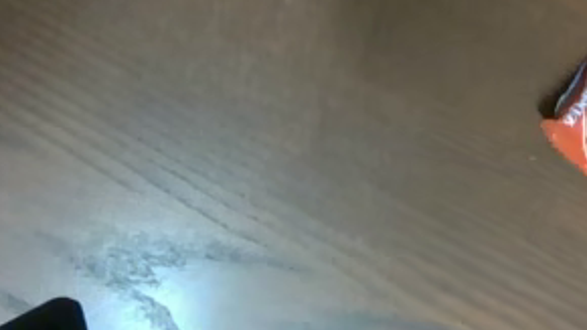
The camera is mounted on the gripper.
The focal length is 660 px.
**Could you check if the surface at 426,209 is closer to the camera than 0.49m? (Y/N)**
Y

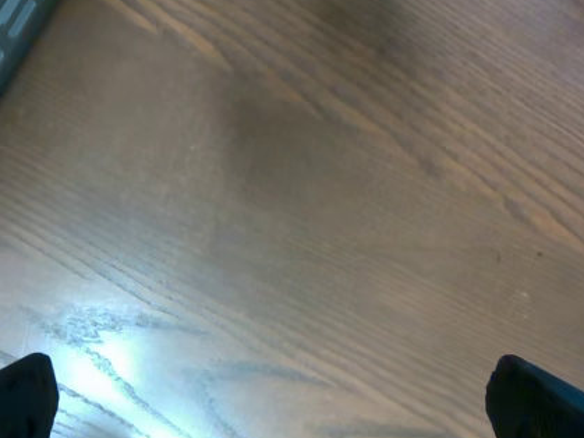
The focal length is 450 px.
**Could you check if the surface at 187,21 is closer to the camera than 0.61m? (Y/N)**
Y

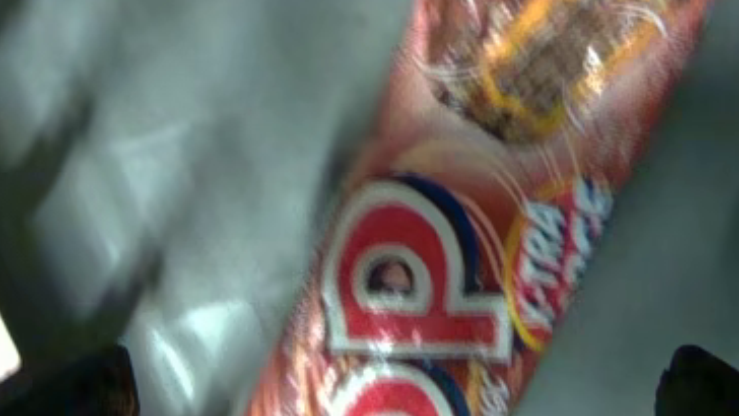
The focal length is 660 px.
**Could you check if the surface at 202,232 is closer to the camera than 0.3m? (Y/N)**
Y

